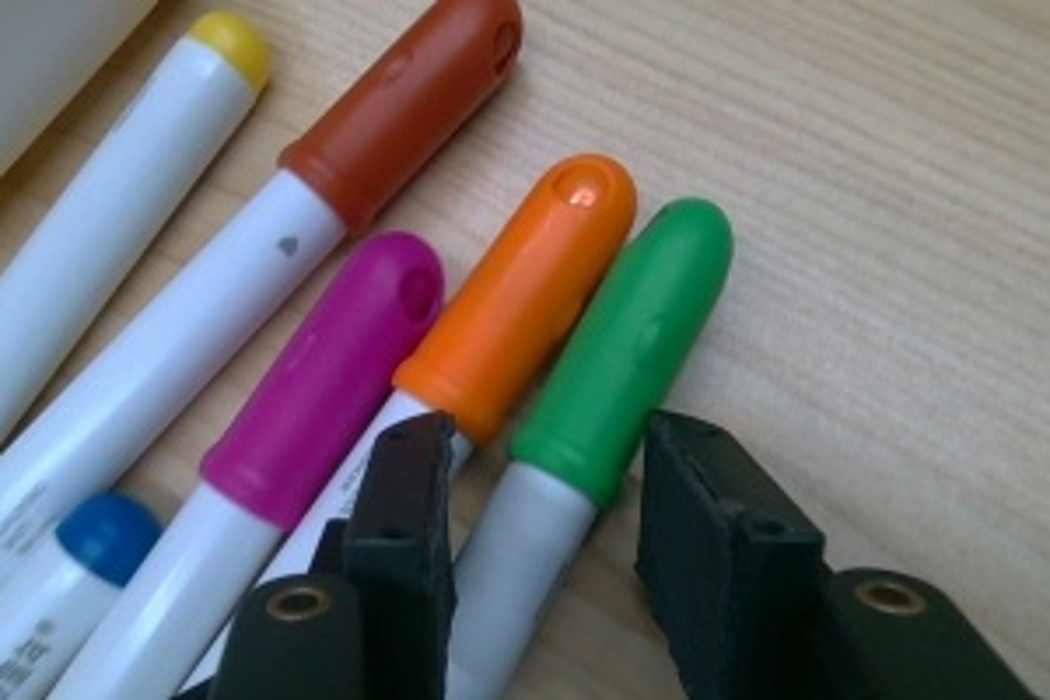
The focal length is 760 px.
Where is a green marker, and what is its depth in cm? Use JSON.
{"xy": [600, 397], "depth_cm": 10.5}
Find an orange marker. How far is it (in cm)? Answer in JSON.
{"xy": [523, 299], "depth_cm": 11.2}
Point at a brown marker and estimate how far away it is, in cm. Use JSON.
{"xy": [397, 106], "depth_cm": 11.7}
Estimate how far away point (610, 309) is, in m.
0.11
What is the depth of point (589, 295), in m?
0.12
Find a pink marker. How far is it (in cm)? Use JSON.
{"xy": [327, 376], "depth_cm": 11.0}
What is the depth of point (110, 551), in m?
0.11
